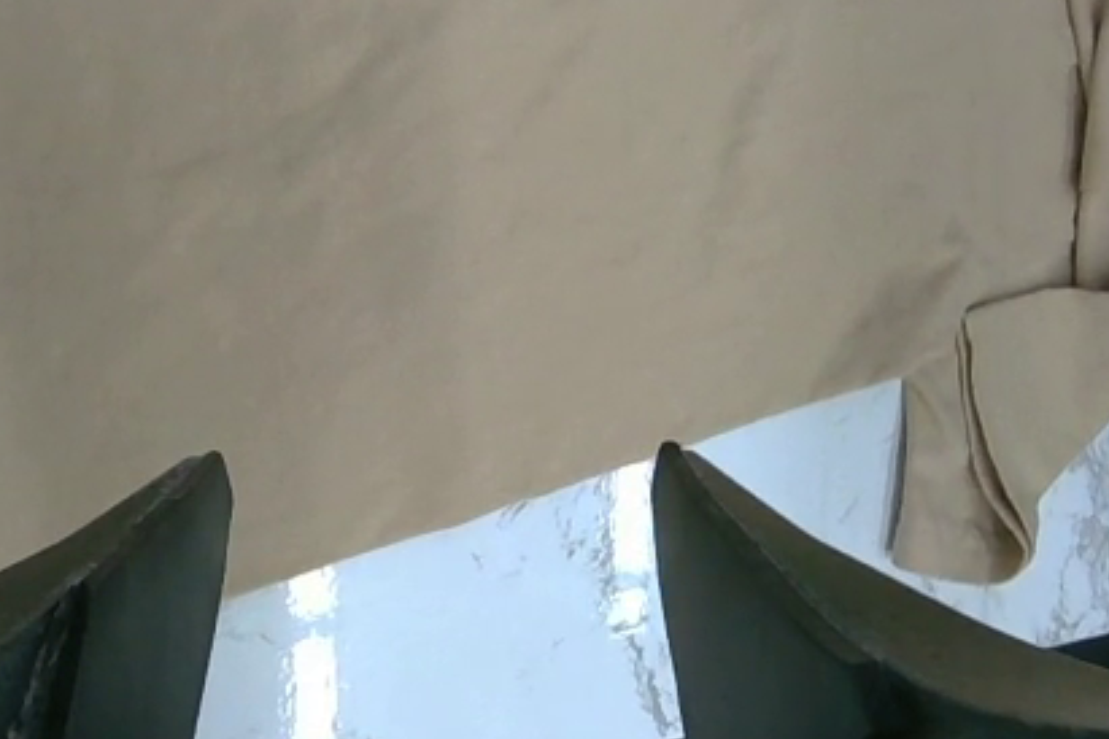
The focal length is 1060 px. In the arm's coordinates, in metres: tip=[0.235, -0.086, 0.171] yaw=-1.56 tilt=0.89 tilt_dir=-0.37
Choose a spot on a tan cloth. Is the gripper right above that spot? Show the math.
Tan cloth: pixel (416, 101)
Spot straight below the gripper: (200, 369)
Offset right in the picture ≈ 0.065 m
Offset up in the picture ≈ 0.077 m
Picture right, in the arm's axes = (cos(yaw), sin(yaw)) = (cos(-1.56), sin(-1.56)) = (0.011, -1.000)
Picture up, in the arm's axes = (-sin(yaw), cos(yaw)) = (1.000, 0.011)
Move = offset right * picture right + offset up * picture up = 0.065 * (0.011, -1.000) + 0.077 * (1.000, 0.011) = (0.078, -0.064) m
New position = tip + move = (0.235, -0.086) + (0.078, -0.064) = (0.313, -0.150) m
Length of the move = sqrt(0.078^2 + (-0.064)^2) = 0.101 m
Lined up (within 0.02 m)? 0.101 >= 0.02, so no
